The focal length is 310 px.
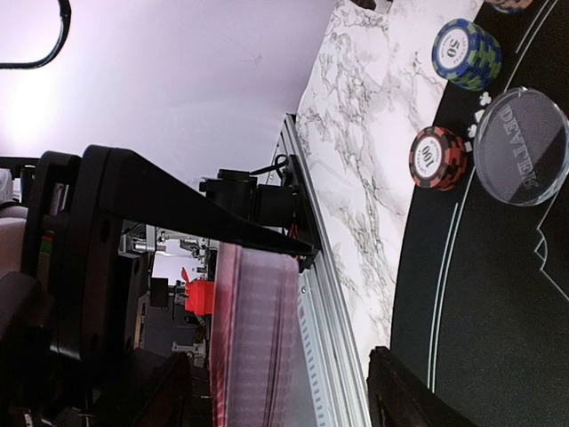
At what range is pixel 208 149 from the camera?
2.131 feet

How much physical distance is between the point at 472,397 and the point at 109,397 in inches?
7.16

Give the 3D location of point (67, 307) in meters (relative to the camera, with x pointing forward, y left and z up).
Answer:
(0.076, 0.065, -0.029)

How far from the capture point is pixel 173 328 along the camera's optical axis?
120.03 inches

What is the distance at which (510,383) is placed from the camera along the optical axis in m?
0.11

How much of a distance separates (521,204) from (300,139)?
0.40 meters

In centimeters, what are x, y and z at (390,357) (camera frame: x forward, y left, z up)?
(8.3, -3.5, -4.5)

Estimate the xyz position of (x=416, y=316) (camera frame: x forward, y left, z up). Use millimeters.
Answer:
(192, -98, -74)

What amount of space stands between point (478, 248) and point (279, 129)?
1.729ft

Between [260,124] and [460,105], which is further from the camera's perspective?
[260,124]

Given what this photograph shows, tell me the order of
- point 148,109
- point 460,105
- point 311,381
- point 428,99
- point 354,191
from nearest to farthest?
point 460,105 → point 428,99 → point 354,191 → point 311,381 → point 148,109

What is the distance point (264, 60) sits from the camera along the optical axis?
1.667ft

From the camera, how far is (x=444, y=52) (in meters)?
0.15

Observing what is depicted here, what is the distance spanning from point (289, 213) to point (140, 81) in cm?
38.2

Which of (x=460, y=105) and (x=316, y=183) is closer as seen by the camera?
(x=460, y=105)

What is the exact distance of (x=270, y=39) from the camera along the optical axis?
1.568 ft

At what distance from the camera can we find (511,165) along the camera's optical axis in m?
0.12

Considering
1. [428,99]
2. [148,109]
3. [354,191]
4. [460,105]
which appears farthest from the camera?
[148,109]

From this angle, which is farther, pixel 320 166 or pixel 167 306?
pixel 167 306

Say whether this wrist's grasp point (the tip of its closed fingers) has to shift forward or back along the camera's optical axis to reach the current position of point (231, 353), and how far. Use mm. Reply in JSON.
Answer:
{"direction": "back", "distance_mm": 30}

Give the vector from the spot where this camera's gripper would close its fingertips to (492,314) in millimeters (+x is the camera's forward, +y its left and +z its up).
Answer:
(38, -115, -4)

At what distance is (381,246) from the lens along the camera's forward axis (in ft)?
0.82

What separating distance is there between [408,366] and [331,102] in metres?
0.32

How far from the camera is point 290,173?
19.86 inches

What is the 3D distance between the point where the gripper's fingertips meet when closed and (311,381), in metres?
0.31

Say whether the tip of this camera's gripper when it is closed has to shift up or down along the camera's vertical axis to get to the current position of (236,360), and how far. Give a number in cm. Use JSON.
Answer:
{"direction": "up", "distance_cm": 1.8}

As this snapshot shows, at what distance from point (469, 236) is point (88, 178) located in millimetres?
188
